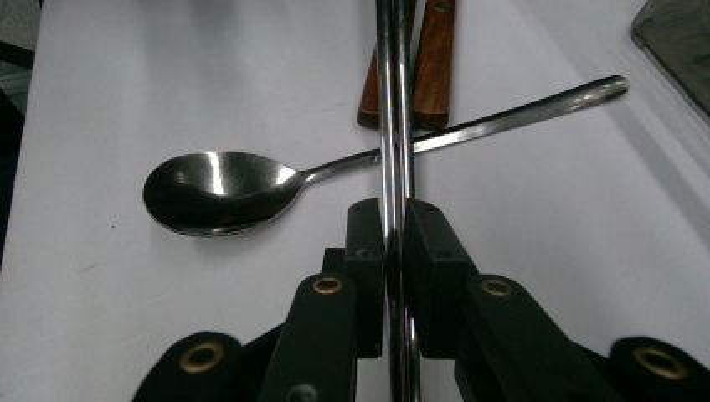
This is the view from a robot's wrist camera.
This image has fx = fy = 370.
* **the spoon near (218, 188) depth value:** 0.126 m
* **pixel (283, 339) depth from viewpoint:** 0.053 m
* **viewer distance to pixel (633, 225):** 0.122 m
* **distance from camera to pixel (519, 108):** 0.145 m
* **distance from camera to pixel (195, 325):** 0.117 m
* **depth at pixel (94, 170):** 0.147 m
* **viewer distance to pixel (643, 159):** 0.132 m
